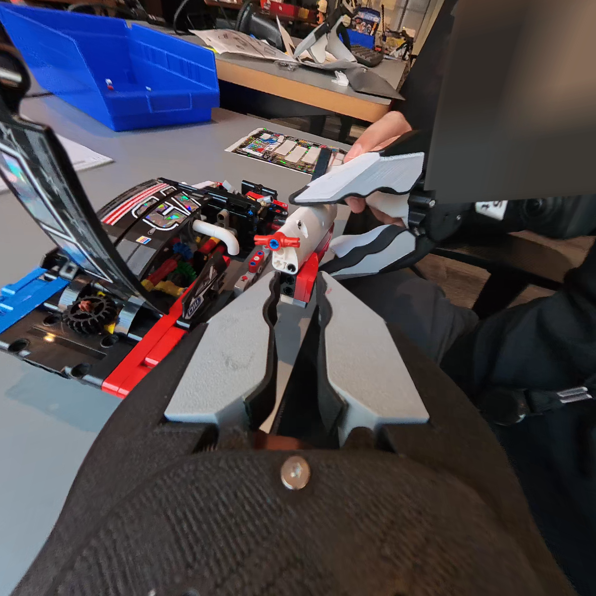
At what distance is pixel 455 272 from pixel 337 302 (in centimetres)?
167.5

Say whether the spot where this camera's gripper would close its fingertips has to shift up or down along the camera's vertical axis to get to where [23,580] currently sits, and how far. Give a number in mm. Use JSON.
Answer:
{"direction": "down", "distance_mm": 61}

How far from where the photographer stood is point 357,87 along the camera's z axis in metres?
0.521

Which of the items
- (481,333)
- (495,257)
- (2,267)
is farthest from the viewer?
(495,257)

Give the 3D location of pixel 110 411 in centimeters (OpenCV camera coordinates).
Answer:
(-10.8, 6.5, 14.3)

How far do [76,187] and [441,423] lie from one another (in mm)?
114

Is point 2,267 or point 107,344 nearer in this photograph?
point 107,344

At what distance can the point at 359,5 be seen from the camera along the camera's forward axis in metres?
2.005

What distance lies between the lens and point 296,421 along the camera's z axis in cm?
15.8

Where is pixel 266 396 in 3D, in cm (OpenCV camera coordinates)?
(-0.9, 2.8, 7.2)

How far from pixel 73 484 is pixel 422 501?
15.4 cm

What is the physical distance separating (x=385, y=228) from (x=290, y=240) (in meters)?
0.112

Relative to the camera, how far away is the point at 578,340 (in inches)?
7.91

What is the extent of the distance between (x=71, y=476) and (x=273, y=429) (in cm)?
10.1

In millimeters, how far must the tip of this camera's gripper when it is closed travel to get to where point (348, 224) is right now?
205

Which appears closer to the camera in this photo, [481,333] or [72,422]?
[72,422]

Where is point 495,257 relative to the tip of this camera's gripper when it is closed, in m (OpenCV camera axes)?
(0.273, -0.041, 0.193)

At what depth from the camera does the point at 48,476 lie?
4.78 inches

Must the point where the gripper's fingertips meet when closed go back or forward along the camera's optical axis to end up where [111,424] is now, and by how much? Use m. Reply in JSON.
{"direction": "back", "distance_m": 0.090}

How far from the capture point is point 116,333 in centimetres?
12.7

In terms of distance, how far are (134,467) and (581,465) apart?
0.259m

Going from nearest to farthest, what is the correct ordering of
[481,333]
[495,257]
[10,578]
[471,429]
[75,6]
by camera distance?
1. [471,429]
2. [10,578]
3. [481,333]
4. [495,257]
5. [75,6]

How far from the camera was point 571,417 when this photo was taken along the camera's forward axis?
185mm

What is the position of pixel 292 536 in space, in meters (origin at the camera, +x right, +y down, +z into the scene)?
(-0.001, 0.040, 0.042)

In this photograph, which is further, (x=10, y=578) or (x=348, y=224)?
(x=348, y=224)

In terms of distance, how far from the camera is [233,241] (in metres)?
0.171

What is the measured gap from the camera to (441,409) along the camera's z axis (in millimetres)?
65
